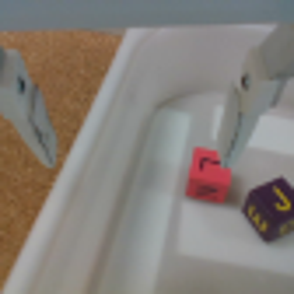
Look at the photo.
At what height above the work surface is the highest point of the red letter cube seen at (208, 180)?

41 mm

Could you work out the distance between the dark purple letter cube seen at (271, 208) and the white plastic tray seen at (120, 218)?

128 mm

